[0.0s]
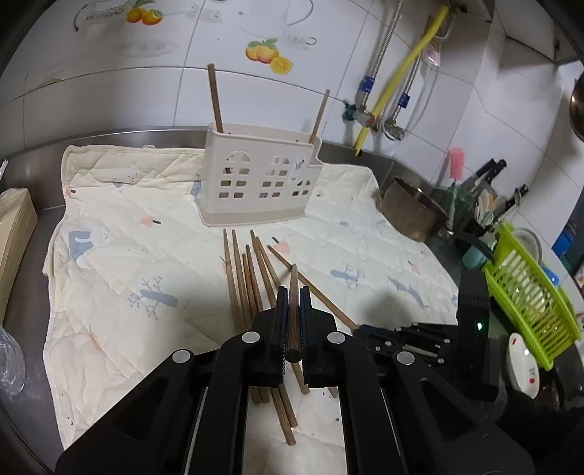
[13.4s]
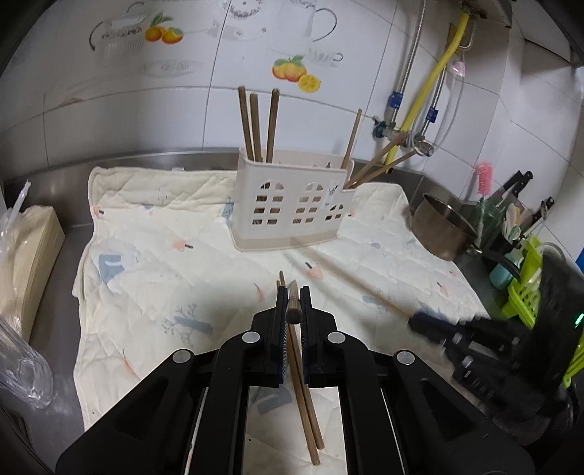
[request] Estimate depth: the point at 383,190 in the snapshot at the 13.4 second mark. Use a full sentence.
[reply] Measured from the camera, the point at 383,190 in the snapshot at the 13.4 second mark is 55.4cm away.
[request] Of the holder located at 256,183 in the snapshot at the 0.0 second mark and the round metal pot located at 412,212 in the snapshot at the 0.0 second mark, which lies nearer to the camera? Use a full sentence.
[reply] Checking the holder located at 256,183 in the snapshot at the 0.0 second mark against the round metal pot located at 412,212 in the snapshot at the 0.0 second mark, the one with less depth is the holder.
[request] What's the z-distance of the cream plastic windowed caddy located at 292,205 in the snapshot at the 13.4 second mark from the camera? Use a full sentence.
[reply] Relative to the camera, the cream plastic windowed caddy located at 292,205 in the snapshot at the 13.4 second mark sits at a depth of 31.3cm.
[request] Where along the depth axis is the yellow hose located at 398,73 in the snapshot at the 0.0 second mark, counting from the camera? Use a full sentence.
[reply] Measured from the camera, the yellow hose located at 398,73 in the snapshot at the 0.0 second mark is 39.1cm away.
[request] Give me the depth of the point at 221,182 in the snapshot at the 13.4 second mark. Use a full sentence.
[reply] The range from the camera to the point at 221,182 in the snapshot at the 13.4 second mark is 35.6cm.
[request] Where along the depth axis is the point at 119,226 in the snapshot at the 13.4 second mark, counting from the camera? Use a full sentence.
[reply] The point at 119,226 in the snapshot at the 13.4 second mark sits 27.9cm from the camera.
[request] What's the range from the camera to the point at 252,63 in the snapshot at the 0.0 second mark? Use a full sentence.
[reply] The point at 252,63 in the snapshot at the 0.0 second mark has a depth from the camera of 30.6cm.
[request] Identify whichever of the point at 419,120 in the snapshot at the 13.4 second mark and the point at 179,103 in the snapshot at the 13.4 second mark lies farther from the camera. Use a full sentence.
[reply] Looking at the point at 419,120 in the snapshot at the 13.4 second mark and the point at 179,103 in the snapshot at the 13.4 second mark, the one further back is the point at 419,120 in the snapshot at the 13.4 second mark.
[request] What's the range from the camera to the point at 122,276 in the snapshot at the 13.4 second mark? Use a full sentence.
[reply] The point at 122,276 in the snapshot at the 13.4 second mark has a depth from the camera of 22.9cm.
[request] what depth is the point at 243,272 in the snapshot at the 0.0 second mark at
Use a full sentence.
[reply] The depth of the point at 243,272 in the snapshot at the 0.0 second mark is 27.5cm.
